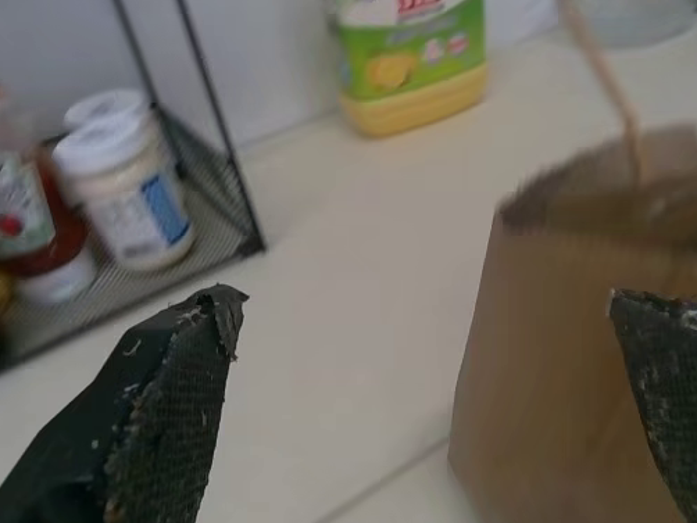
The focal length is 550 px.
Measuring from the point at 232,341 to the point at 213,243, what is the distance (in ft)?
1.074

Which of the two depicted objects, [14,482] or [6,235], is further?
[6,235]

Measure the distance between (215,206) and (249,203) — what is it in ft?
0.327

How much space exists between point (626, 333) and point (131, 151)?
1.075ft

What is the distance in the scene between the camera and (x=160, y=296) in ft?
1.234

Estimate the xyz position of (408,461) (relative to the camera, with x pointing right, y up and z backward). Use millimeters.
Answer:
(27, -88, -239)

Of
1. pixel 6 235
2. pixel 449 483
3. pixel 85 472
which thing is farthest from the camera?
pixel 6 235

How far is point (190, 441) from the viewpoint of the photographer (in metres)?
0.077

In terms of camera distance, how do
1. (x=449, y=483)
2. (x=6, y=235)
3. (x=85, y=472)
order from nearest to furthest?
(x=85, y=472)
(x=449, y=483)
(x=6, y=235)

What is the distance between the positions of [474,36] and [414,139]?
106 mm

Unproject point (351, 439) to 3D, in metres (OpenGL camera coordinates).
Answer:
(0.002, -0.083, -0.254)

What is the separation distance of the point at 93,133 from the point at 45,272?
99 millimetres

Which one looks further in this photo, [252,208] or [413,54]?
[413,54]

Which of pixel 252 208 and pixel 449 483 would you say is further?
pixel 252 208

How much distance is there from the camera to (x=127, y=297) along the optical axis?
380mm

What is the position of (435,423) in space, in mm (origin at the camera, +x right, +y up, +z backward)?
(40, -76, -252)

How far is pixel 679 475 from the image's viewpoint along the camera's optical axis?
0.078 meters

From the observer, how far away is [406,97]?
48.6 cm

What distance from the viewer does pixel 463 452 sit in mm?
199

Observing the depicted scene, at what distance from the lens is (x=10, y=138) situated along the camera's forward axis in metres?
0.335

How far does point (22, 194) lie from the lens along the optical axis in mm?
345

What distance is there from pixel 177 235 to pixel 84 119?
101 mm

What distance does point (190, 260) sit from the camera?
15.81 inches
